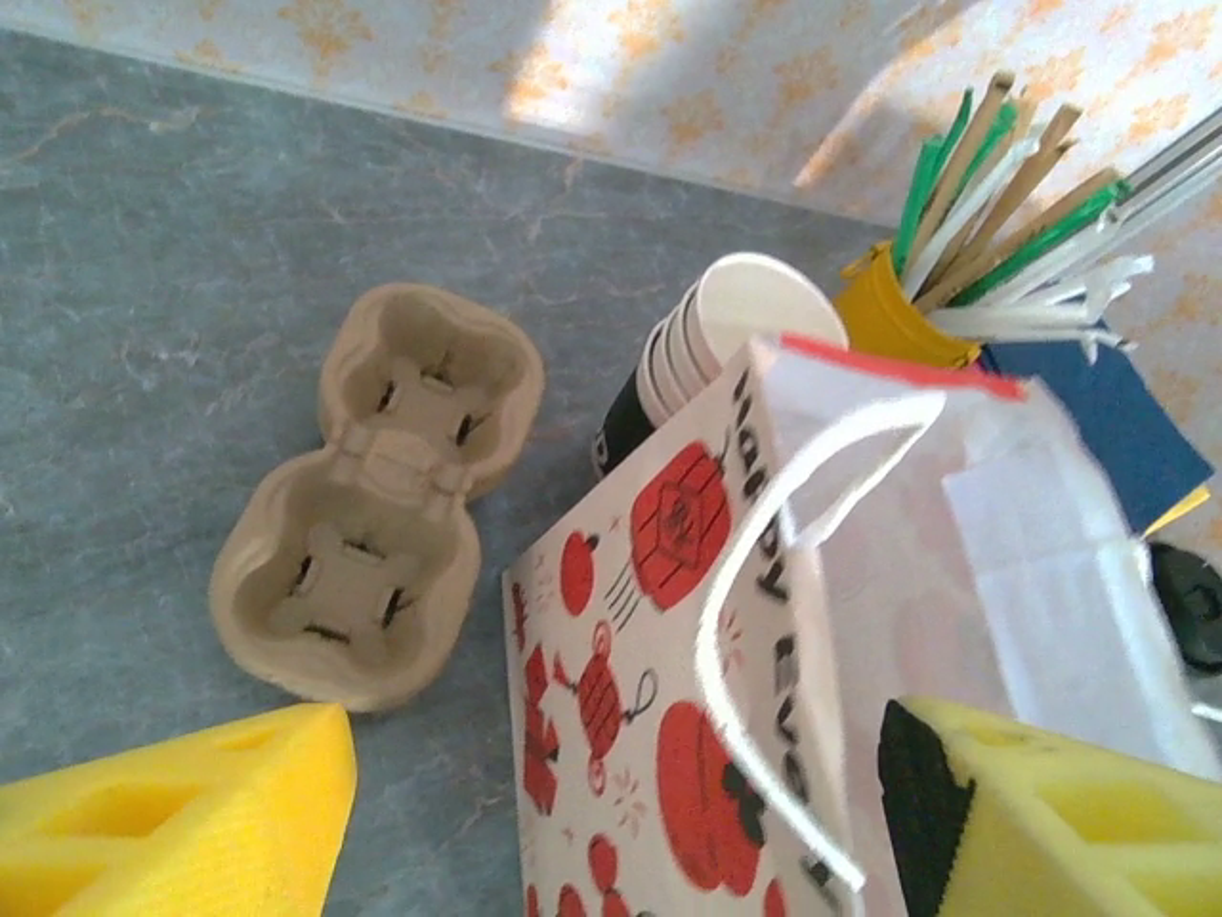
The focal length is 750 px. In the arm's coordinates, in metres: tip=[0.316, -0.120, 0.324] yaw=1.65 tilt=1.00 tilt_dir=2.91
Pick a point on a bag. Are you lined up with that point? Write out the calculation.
Bag: pixel (965, 572)
Spot straight below the gripper: (329, 819)
Gap right in the picture ≈ 0.185 m
Gap up in the picture ≈ 0.078 m
Picture right, in the arm's axes = (cos(yaw), sin(yaw)) = (cos(1.65), sin(1.65)) = (-0.079, 0.997)
Picture up, in the arm's axes = (-sin(yaw), cos(yaw)) = (-0.997, -0.079)
Move = gap right · picture right + gap up · picture up = 0.185 · (-0.079, 0.997) + 0.078 · (-0.997, -0.079) = (-0.092, 0.178) m
New position = tip + move = (0.316, -0.120) + (-0.092, 0.178) = (0.224, 0.058) m
Distance to move = √((-0.092)² + 0.178²) = 0.200 m
Lined up (within 0.02 m)? 0.200 ≥ 0.02, so no
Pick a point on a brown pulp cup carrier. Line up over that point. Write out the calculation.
Brown pulp cup carrier: pixel (346, 572)
Spot straight below the gripper: (329, 819)
Gap right in the picture ≈ -0.012 m, ignoring height (the point only appears right of the landing spot because of the viewpoint)
Gap up in the picture ≈ 0.108 m
Picture right, in the arm's axes = (cos(yaw), sin(yaw)) = (cos(1.65), sin(1.65)) = (-0.079, 0.997)
Picture up, in the arm's axes = (-sin(yaw), cos(yaw)) = (-0.997, -0.079)
Move = gap right · picture right + gap up · picture up = -0.012 · (-0.079, 0.997) + 0.108 · (-0.997, -0.079) = (-0.107, -0.020) m
New position = tip + move = (0.316, -0.120) + (-0.107, -0.020) = (0.209, -0.140) m
Distance to move = √((-0.107)² + (-0.020)²) = 0.109 m
Lined up to begin with (within 0.02 m)? 0.109 ≥ 0.02, so no
